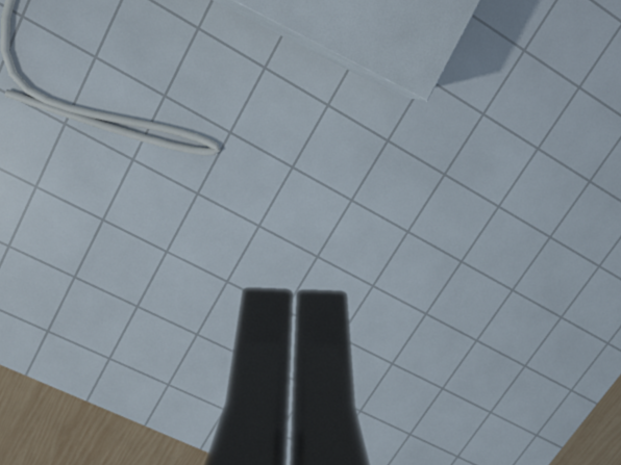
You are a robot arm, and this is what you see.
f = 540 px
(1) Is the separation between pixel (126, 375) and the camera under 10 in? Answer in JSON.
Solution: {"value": false}
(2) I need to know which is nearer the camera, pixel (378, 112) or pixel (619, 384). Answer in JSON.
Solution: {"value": "pixel (378, 112)"}
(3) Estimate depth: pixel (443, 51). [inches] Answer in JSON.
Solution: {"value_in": 13}
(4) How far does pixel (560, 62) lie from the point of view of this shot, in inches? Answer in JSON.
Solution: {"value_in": 16}
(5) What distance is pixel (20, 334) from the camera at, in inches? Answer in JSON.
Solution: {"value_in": 18}
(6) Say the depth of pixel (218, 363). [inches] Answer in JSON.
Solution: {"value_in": 18}
